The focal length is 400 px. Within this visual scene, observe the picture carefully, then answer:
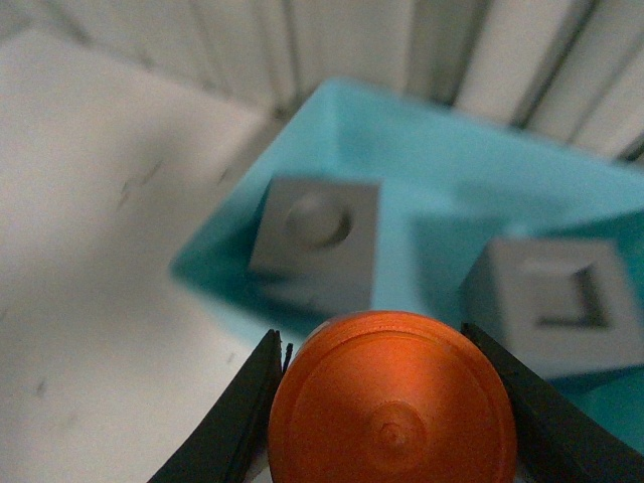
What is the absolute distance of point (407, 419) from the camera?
72 millimetres

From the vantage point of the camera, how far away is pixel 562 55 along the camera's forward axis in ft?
0.877

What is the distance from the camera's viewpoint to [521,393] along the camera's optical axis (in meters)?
0.072

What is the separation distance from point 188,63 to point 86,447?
1.372 feet

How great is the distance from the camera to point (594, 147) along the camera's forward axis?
301mm

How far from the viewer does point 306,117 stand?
372 mm

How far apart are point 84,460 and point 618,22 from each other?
469 mm

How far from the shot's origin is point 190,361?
0.345 metres

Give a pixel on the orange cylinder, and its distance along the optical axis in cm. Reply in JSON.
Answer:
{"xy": [391, 401], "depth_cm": 7.2}

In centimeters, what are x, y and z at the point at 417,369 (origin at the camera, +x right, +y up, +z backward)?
(1.7, -2.3, -7.4)

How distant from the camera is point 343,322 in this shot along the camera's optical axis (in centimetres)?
7.8

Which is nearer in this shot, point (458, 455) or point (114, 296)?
point (458, 455)

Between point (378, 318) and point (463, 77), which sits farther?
point (463, 77)

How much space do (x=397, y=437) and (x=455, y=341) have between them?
21 millimetres

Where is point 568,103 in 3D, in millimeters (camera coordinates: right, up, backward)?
(175, 102, -283)

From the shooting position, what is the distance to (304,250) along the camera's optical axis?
0.305m

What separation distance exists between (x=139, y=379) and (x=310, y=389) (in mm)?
319

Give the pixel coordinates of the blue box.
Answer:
(452, 172)

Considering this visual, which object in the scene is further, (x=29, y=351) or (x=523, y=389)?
(x=29, y=351)
